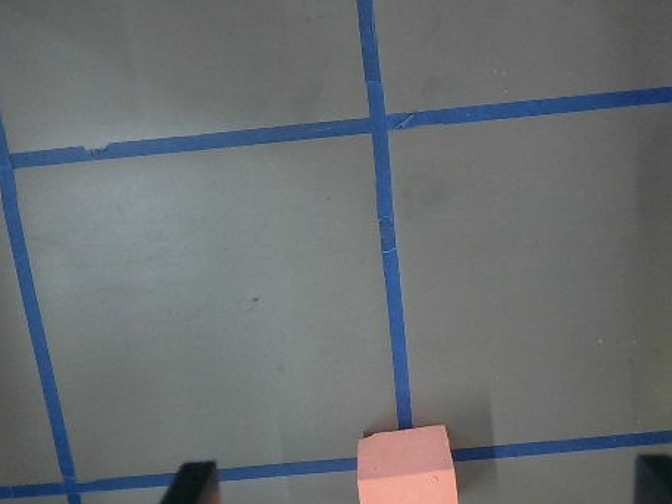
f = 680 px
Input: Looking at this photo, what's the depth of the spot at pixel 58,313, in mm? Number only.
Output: 474
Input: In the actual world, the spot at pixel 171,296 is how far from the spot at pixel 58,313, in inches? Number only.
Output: 3.1
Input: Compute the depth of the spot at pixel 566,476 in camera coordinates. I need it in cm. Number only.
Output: 48.3
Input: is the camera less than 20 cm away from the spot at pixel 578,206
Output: Nope
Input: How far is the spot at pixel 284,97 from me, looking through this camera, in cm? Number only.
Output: 42.8
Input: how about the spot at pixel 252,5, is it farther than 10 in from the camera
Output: Yep
